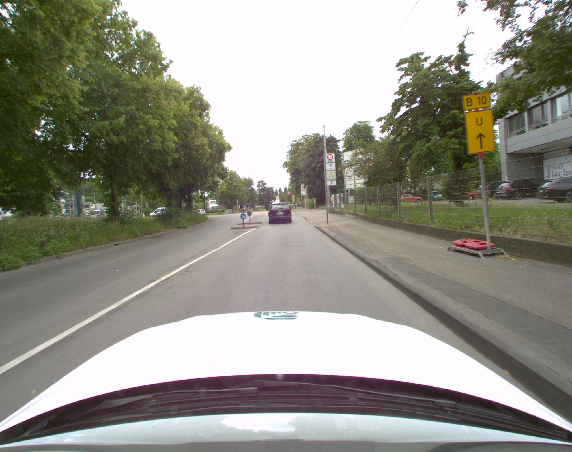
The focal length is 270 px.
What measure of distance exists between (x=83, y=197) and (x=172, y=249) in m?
37.1

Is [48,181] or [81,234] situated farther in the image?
[48,181]

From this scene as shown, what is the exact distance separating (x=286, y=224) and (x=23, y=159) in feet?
51.7

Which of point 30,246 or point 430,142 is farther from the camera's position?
point 430,142

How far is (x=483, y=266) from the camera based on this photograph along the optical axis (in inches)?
220

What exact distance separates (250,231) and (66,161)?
11916mm

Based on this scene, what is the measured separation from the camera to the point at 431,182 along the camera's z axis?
30.4ft

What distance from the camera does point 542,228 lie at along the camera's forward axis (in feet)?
19.6

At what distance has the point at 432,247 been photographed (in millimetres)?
7769

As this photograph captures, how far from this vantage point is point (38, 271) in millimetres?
7329

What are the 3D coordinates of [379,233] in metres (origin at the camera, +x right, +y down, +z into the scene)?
(3.77, 0.28, 11.41)

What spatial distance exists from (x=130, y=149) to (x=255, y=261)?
1399 centimetres

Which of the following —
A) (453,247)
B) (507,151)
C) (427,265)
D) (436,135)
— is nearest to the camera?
(427,265)

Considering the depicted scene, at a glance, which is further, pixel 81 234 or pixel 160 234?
pixel 160 234

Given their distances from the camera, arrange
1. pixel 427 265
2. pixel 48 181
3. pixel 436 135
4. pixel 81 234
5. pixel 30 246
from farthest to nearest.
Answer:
pixel 48 181 → pixel 436 135 → pixel 81 234 → pixel 30 246 → pixel 427 265

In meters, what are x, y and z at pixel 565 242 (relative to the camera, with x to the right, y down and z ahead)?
(4.85, 0.27, 5.07)

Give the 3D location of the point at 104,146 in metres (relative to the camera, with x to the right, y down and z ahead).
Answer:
(-8.93, -3.83, 12.78)

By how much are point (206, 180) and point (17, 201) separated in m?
19.0

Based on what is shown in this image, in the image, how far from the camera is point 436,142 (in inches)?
492

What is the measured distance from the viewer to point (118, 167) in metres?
15.4

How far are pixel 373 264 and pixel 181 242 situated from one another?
9086mm

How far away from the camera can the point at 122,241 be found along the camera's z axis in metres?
13.3

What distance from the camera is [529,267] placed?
516cm
